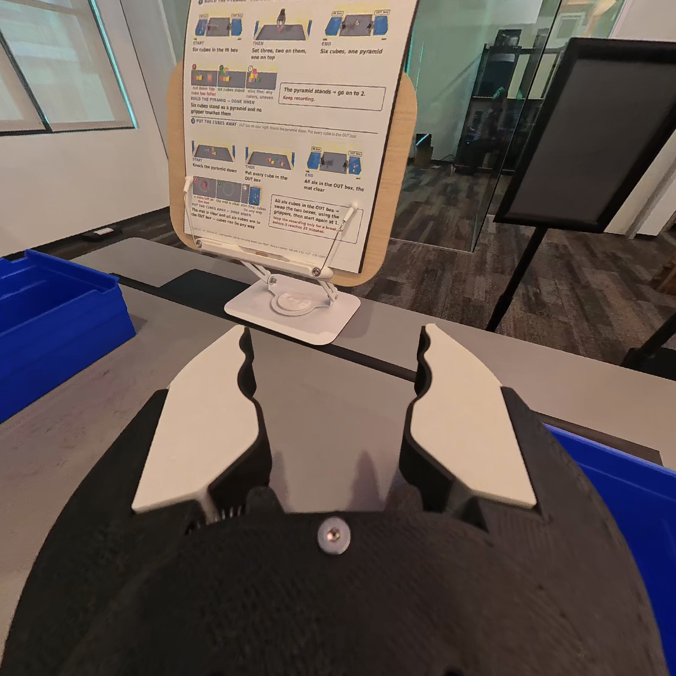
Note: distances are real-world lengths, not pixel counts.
distance from point (389, 33) to point (155, 228)?
3.17 metres.
how far is it point (457, 185) to point (327, 492)
5.49 metres.
Is point (389, 33) more than 0.6 metres from where the picture was taken? (yes/no)
No.
Please tell me whether point (155, 228) or point (327, 492) is farther from the camera.
Point (155, 228).
